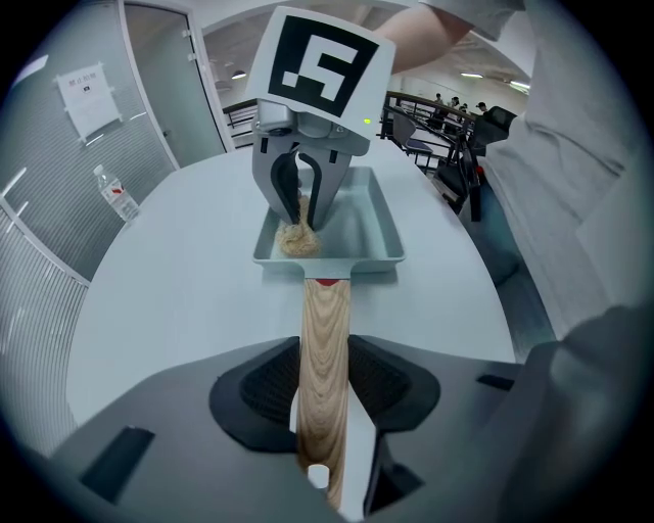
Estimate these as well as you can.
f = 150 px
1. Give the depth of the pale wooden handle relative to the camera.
The distance from the camera to the pale wooden handle comes out to 10.3 cm.
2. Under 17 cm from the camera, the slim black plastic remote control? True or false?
I can't answer that: there isn't a slim black plastic remote control in the photo.
